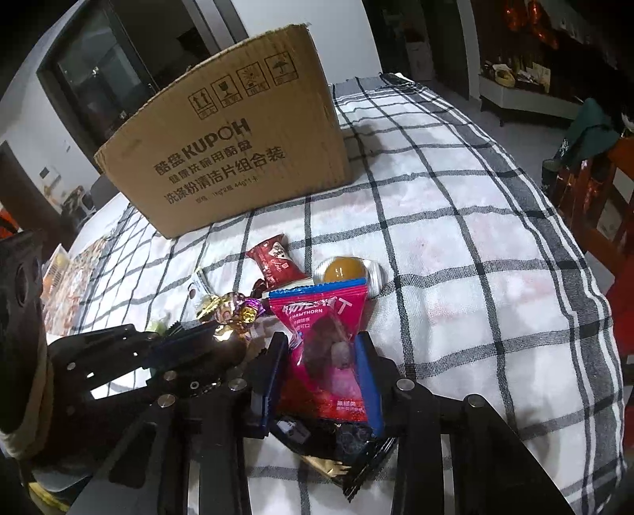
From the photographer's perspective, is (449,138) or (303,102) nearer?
(303,102)

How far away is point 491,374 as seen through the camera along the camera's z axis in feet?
0.322

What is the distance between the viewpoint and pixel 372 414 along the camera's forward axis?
2.76 inches

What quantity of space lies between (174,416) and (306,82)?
192 millimetres

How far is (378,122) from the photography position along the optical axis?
0.897ft

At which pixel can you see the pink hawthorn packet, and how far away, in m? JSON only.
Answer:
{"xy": [321, 337], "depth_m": 0.113}

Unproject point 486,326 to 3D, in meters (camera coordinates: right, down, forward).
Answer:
(0.094, 0.030, 0.113)

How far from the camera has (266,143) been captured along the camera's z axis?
16.9cm

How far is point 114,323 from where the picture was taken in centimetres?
22.0

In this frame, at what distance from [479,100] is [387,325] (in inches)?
103.29

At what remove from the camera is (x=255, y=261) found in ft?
0.638

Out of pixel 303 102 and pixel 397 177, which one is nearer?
pixel 303 102

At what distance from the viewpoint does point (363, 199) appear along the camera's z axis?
0.644 feet

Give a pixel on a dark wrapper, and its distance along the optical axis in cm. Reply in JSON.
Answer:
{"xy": [349, 444], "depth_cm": 9.5}

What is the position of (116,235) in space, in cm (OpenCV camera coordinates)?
(-43.7, -8.0, 38.1)

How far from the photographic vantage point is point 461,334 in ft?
0.382

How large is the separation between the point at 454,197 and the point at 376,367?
153 mm

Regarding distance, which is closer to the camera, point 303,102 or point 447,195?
point 303,102

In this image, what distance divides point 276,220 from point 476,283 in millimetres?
169
